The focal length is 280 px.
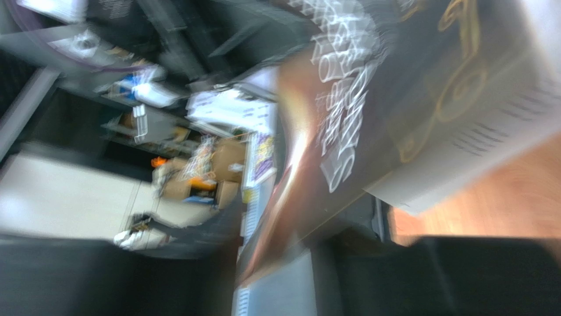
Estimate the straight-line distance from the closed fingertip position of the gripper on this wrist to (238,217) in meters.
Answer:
0.04

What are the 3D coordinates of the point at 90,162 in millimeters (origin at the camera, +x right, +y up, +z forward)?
(-2278, -69, 3436)

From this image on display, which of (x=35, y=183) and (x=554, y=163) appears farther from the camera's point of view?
(x=35, y=183)

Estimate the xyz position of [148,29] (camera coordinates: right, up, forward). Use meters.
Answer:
(-0.113, 0.112, 0.246)

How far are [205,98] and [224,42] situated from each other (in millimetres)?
357

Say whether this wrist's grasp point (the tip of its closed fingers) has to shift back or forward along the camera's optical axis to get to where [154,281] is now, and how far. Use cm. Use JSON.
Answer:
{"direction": "back", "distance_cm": 9.9}

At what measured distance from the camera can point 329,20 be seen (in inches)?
3.75

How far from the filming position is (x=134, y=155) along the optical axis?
11.742 feet

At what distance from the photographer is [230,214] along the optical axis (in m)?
0.10

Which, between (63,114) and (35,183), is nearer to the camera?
(35,183)

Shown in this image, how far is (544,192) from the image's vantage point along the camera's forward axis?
272 millimetres

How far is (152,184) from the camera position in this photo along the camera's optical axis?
353.0 cm

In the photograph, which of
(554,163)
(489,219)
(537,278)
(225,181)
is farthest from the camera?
(225,181)

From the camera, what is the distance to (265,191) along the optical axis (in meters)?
0.84

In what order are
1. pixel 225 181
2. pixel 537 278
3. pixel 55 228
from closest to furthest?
pixel 537 278
pixel 225 181
pixel 55 228

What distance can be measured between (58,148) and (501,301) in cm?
429.4

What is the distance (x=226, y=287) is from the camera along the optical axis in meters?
0.10

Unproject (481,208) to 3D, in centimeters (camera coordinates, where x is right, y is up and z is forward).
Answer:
(23.2, -5.9, 31.7)

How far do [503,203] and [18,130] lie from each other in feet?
14.61

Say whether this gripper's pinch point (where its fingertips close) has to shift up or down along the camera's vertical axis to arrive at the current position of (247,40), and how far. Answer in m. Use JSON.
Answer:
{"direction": "up", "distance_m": 0.093}

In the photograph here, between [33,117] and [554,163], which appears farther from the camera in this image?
[33,117]

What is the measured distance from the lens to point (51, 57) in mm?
630

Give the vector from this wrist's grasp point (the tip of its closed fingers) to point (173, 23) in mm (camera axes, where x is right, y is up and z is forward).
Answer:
(-70, 109, 43)

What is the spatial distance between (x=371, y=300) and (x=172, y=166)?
3559 mm

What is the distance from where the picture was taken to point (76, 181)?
3345mm

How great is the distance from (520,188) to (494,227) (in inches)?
1.88
